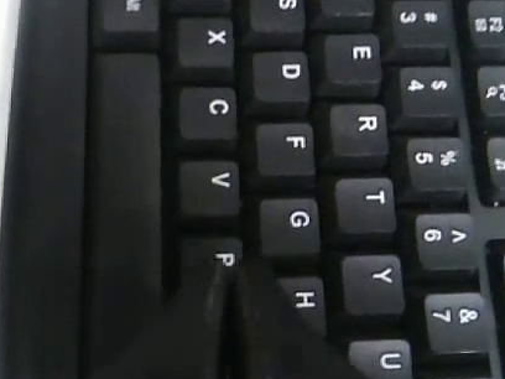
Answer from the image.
**Question:** remaining gripper advance to the keyboard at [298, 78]?
**Answer:** 2 inches

**Question:** Relative to the gripper, is the keyboard on the left? Answer yes or no.
**Answer:** no

**Question:** Looking through the wrist camera, do I go up or down to face the keyboard head-on?
**Answer:** up

